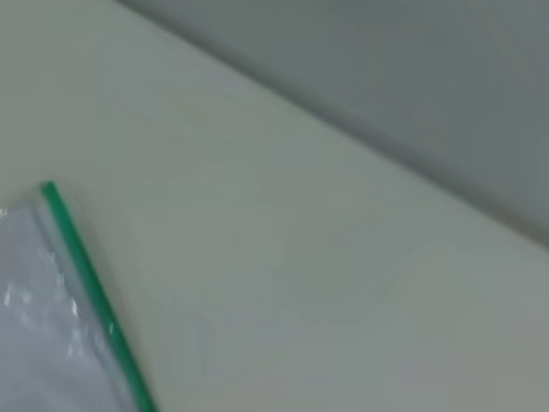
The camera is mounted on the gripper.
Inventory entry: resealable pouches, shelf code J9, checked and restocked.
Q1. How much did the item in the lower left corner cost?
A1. The photo doesn't show its price, so I can't tell.

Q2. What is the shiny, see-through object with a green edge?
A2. It looks like a clear plastic zip bag.

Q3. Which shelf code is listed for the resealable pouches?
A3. J9

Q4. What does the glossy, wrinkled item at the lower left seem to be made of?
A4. Clear plastic

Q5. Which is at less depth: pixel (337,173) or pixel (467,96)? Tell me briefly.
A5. Pixel (467,96), by the look of it.

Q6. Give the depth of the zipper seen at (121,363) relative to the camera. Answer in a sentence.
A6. Its depth is about 26.3 inches.

